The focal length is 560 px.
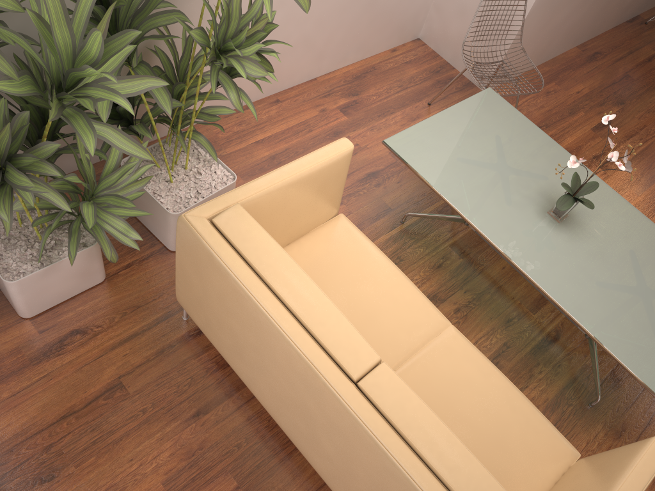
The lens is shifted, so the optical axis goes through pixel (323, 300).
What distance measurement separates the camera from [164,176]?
9.24 ft

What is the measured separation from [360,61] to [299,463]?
9.83 feet

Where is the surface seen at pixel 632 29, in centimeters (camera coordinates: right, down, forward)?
(293, -256, 534)

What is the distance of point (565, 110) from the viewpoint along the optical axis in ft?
14.4

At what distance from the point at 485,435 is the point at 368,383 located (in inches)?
28.6

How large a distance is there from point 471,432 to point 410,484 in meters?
0.63

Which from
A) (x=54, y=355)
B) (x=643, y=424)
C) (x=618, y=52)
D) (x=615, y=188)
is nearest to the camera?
(x=54, y=355)

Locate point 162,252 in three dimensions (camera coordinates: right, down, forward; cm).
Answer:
(-83, -25, 291)

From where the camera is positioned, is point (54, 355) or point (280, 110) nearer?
point (54, 355)

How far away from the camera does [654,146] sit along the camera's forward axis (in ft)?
14.4

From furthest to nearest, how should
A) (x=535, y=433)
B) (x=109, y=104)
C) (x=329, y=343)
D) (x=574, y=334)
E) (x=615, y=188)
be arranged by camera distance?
(x=615, y=188) > (x=574, y=334) > (x=535, y=433) > (x=109, y=104) > (x=329, y=343)

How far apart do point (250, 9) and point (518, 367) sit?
2.16 meters

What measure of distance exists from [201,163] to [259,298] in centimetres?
123

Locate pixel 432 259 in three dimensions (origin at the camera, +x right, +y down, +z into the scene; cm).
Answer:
(64, -24, 328)

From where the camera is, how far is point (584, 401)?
9.82 ft

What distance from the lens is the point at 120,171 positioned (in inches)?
85.8

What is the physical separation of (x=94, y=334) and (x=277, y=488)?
3.57ft

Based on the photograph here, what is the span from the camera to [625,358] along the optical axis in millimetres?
2477

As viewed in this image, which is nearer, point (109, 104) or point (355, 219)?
point (109, 104)

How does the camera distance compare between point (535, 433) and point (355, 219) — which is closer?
point (535, 433)

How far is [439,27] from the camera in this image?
14.1 feet

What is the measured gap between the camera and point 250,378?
2.35 metres

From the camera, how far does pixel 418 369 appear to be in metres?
2.39
